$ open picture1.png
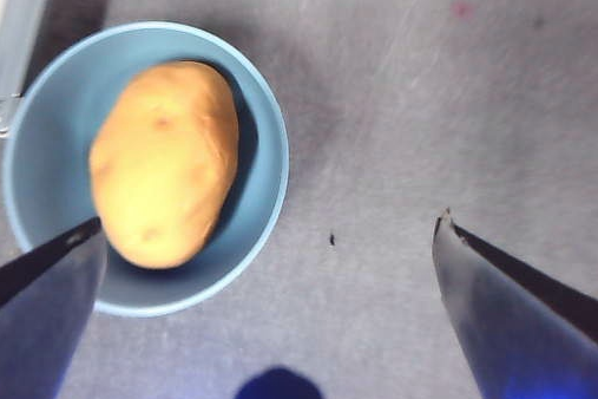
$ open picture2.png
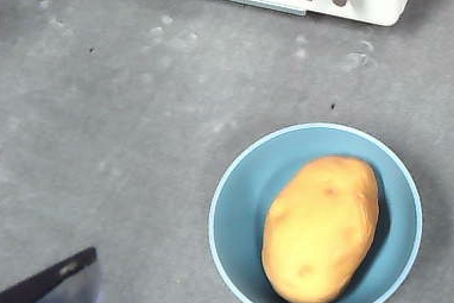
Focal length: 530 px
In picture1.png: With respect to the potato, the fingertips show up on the right side of the frame.
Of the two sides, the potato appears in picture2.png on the right.
